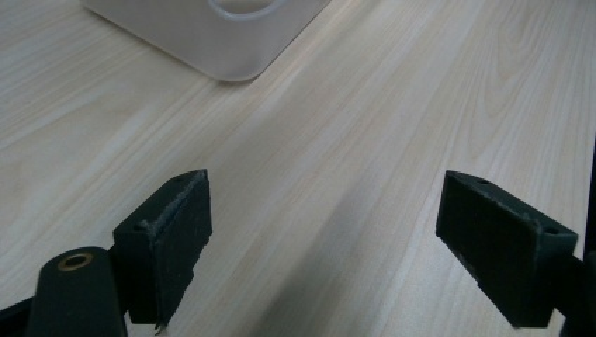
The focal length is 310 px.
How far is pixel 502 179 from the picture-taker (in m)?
0.176

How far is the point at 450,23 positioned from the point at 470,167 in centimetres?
13.6

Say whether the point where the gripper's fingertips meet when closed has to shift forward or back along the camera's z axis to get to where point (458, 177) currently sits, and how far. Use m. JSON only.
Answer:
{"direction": "back", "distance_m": 0.029}

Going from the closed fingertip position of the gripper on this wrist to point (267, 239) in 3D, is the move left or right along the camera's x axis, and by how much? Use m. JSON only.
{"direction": "left", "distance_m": 0.024}

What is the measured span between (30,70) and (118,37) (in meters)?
0.049

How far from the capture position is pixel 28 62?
0.165 m

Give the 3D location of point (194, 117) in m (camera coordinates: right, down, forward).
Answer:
(-0.056, -0.028, 0.165)

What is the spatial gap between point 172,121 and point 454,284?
6.39 inches

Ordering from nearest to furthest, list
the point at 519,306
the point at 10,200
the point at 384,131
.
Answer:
the point at 519,306 < the point at 10,200 < the point at 384,131

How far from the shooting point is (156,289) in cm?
6.5

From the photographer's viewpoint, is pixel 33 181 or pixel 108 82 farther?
pixel 108 82

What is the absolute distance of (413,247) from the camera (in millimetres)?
148

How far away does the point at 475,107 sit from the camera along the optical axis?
201mm

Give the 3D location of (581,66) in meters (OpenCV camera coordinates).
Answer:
(0.225, -0.081, 0.241)

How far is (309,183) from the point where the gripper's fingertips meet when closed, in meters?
0.043

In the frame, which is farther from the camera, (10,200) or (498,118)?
(498,118)

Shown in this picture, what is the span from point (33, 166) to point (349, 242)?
15.1 cm

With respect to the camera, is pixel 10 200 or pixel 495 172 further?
pixel 495 172

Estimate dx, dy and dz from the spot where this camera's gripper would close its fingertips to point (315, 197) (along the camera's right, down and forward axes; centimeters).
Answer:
(-0.1, 0.7, 4.0)

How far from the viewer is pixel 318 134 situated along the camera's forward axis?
0.172 meters

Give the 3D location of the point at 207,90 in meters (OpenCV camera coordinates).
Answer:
(-0.052, -0.045, 0.174)

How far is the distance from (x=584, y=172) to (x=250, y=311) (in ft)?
0.701

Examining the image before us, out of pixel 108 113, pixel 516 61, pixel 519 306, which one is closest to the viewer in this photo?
pixel 519 306

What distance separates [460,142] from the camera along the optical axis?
18.4 cm

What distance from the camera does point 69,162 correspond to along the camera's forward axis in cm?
14.3

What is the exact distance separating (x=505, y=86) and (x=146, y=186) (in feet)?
0.787

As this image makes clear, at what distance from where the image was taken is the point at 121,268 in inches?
2.53
